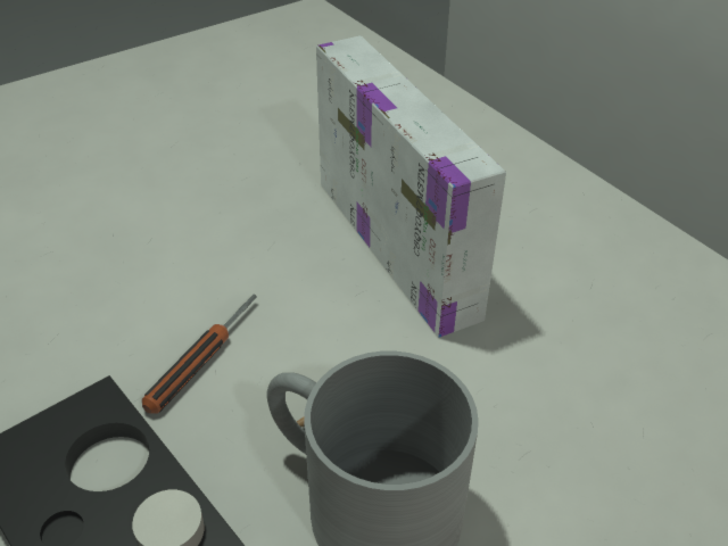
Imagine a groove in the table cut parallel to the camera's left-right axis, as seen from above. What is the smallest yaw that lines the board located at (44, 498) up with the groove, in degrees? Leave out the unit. 50
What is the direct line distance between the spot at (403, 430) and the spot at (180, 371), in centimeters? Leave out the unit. 14.5
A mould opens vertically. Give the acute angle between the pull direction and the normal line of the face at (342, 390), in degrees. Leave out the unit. 90
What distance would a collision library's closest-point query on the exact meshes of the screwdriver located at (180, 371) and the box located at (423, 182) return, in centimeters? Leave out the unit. 9.6
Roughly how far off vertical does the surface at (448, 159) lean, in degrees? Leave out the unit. 90
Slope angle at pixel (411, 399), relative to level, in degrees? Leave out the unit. 90
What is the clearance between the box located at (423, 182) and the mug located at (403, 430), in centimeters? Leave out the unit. 9.4
